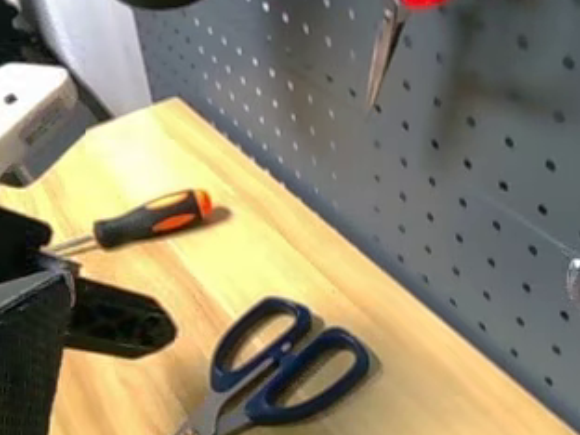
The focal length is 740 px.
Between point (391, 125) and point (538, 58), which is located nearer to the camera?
point (538, 58)

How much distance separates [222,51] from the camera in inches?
23.70

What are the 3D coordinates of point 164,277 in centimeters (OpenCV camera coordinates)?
(-8.6, 4.1, 50.1)

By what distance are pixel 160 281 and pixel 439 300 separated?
185 mm

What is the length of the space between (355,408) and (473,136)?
15.8cm

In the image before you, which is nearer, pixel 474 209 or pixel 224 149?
pixel 474 209

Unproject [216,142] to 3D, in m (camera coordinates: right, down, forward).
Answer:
(-0.063, -0.065, 0.632)

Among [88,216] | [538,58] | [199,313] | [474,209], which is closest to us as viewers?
[538,58]

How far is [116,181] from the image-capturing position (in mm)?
601

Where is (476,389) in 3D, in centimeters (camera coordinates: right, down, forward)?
(10.1, 9.3, 40.1)

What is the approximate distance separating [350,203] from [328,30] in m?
0.125

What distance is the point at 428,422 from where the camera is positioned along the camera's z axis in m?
0.388

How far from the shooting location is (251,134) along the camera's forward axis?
617 millimetres

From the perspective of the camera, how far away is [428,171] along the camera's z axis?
407 millimetres

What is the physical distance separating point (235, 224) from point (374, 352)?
0.523 feet

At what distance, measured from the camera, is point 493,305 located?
407mm

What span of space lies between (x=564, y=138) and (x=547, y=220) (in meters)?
0.046

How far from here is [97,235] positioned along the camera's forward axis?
0.531 metres

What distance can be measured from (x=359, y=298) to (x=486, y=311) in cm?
8.3

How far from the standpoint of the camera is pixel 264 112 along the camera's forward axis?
576mm

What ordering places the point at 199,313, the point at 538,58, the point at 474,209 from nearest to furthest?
1. the point at 538,58
2. the point at 474,209
3. the point at 199,313

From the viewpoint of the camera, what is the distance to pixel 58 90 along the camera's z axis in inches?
10.88

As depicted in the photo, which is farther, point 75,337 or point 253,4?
point 253,4
